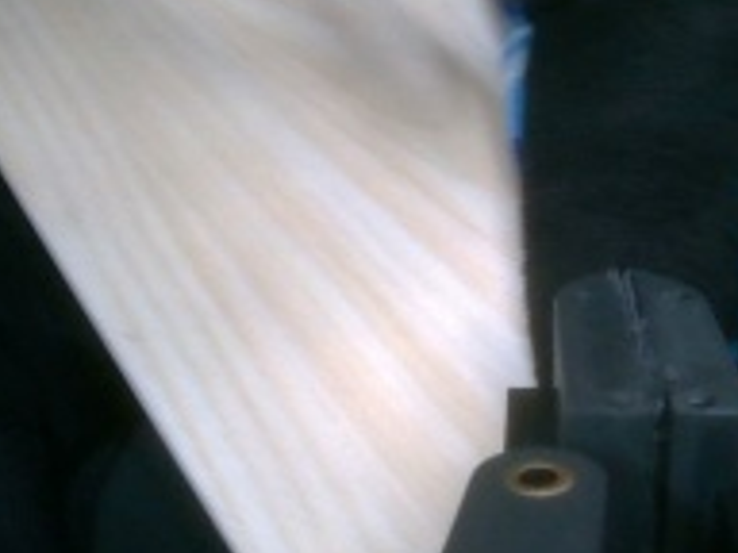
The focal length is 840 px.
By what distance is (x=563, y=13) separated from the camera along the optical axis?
12.4cm

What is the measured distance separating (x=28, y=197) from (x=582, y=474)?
11.5 cm

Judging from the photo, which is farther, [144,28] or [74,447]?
[74,447]

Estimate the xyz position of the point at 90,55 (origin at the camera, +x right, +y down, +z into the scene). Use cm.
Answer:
(-4.8, -3.9, 16.2)

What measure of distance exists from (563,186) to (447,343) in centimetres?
2.9

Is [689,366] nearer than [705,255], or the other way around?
[689,366]

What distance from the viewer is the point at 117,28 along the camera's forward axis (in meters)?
0.16

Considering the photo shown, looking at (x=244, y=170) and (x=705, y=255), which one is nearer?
(x=705, y=255)

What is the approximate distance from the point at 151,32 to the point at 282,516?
0.09 meters

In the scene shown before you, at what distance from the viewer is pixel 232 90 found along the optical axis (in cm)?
15.2

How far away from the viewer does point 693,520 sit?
2.77 inches

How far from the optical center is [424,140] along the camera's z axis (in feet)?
0.45

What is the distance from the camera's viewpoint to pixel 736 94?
0.365 ft

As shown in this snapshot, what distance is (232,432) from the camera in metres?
0.13

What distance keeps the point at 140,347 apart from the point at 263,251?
0.02 meters

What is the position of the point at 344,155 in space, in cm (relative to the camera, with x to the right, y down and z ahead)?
(-0.3, -2.0, 14.1)

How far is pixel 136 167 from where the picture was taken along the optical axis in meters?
0.15

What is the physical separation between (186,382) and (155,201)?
0.106 ft

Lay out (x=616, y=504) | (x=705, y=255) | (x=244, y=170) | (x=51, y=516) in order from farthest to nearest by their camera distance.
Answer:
(x=51, y=516)
(x=244, y=170)
(x=705, y=255)
(x=616, y=504)

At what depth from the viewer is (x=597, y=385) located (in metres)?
0.07

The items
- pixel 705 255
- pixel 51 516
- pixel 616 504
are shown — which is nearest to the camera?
pixel 616 504

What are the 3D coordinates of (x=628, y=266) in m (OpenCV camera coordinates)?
(0.030, -0.001, 0.094)
